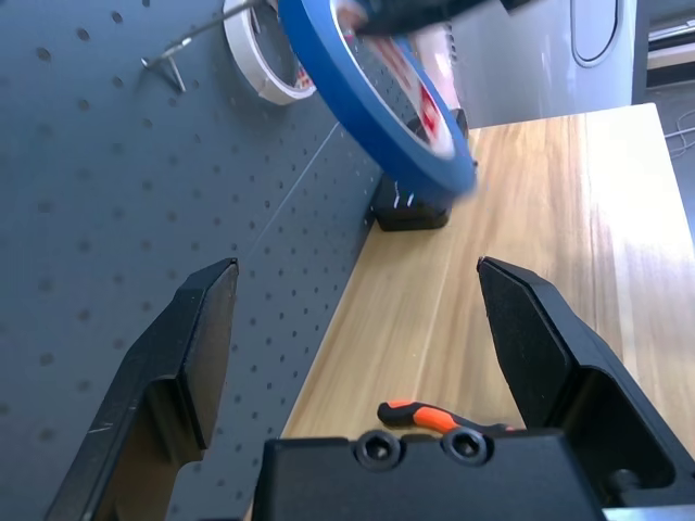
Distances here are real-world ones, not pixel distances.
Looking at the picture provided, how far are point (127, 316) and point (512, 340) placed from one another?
192mm

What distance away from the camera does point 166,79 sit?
0.256 m

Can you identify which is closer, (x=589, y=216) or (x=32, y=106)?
(x=32, y=106)

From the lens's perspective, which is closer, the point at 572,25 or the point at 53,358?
the point at 53,358

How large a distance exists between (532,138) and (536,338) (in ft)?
1.732

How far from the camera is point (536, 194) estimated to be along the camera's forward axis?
18.26 inches

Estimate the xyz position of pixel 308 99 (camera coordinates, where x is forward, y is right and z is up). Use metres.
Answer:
(0.395, -0.036, 0.152)

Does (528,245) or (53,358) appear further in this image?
(528,245)

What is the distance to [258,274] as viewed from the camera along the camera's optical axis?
31.5 cm

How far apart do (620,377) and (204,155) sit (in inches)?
10.27

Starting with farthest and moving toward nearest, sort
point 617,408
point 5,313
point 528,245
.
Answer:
point 528,245 → point 5,313 → point 617,408

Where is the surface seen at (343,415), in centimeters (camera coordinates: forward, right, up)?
(33.6, -0.3, -11.9)

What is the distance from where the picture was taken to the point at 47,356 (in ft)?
0.613

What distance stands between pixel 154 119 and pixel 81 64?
44mm

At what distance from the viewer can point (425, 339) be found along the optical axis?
14.54 inches

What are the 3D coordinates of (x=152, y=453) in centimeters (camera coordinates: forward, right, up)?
(7.6, -3.5, -3.4)

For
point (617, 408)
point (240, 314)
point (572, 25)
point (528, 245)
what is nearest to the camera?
point (617, 408)

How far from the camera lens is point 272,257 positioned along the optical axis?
32.9 centimetres

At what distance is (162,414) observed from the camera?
80 mm

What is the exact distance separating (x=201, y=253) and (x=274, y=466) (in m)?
0.226

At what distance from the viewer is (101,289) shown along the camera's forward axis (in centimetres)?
21.0

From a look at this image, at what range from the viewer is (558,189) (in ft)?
1.505

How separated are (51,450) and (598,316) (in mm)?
363
